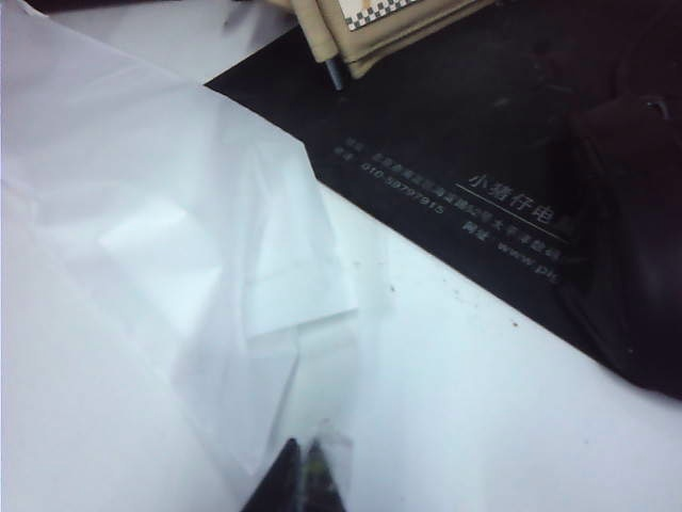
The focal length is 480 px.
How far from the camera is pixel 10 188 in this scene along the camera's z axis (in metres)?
0.239

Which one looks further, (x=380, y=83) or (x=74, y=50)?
(x=74, y=50)

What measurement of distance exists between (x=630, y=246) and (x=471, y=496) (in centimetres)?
8.3

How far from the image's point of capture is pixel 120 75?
287 mm

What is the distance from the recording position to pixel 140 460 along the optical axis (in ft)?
0.501

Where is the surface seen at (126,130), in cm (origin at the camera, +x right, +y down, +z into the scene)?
(-11.4, -6.4, 25.2)

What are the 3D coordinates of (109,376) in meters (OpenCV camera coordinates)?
(-0.084, 0.043, 0.171)

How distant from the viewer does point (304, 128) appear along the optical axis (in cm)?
23.5

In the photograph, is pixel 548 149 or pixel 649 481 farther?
pixel 548 149

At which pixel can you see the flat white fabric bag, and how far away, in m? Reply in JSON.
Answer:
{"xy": [181, 267], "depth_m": 0.194}

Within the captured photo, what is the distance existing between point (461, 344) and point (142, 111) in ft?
0.682

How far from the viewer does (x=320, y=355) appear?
0.165 m

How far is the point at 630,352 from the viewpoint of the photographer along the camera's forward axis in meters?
0.141

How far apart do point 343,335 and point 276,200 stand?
73mm

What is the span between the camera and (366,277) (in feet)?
0.594

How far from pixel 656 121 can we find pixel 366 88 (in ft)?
0.435

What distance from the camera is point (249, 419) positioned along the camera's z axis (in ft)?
0.509

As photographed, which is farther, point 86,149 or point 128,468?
point 86,149
